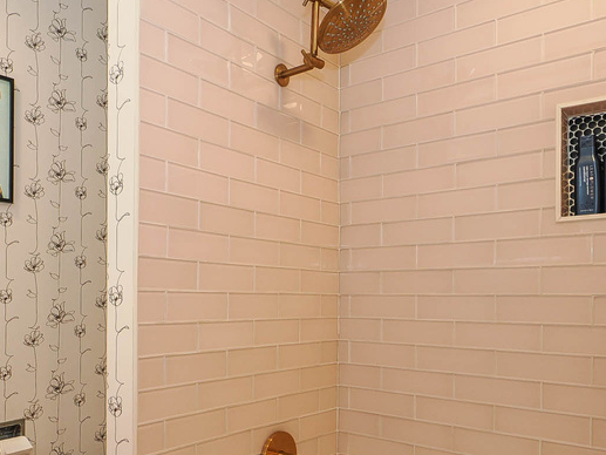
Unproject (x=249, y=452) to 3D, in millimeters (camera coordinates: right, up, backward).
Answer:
(-163, -670, -1646)

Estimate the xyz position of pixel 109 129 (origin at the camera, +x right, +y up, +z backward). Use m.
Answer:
(-0.50, 0.25, -1.45)

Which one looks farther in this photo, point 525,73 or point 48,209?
point 48,209

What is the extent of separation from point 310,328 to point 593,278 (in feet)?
2.66

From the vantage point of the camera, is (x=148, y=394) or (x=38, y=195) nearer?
(x=148, y=394)

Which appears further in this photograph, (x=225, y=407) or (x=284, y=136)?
(x=284, y=136)

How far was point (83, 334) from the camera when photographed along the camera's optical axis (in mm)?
2342

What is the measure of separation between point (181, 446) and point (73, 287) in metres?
1.15

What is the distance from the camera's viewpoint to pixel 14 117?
2162 millimetres

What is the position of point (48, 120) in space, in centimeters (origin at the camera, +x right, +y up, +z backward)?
(-105, 44, -229)

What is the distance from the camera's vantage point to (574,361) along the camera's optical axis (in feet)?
5.46

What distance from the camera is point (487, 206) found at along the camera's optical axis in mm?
1834

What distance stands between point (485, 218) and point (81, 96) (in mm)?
1694

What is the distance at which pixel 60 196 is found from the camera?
7.57 ft

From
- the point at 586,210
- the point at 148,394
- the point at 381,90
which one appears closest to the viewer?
the point at 148,394

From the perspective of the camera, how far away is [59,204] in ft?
7.53

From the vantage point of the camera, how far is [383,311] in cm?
199

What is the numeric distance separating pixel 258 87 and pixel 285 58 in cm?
18

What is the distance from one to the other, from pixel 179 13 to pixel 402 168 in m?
0.87

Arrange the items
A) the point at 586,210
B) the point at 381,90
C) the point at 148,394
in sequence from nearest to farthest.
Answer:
the point at 148,394 < the point at 586,210 < the point at 381,90

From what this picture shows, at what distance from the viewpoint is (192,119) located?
5.10ft

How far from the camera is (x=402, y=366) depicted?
1.93 m

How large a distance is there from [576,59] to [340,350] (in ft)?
3.62
